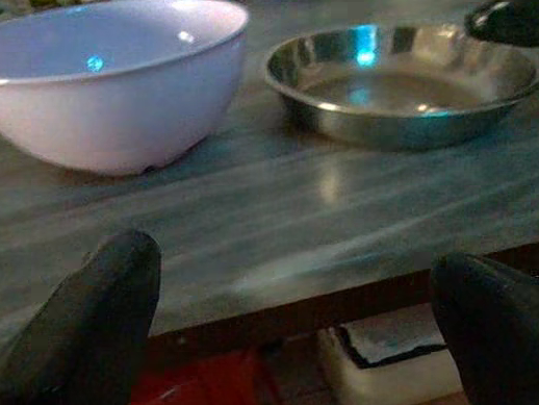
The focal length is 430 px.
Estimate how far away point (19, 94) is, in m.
0.154
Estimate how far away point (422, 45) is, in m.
0.267
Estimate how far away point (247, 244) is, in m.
0.170
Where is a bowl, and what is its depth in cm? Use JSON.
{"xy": [425, 86], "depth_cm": 25.7}
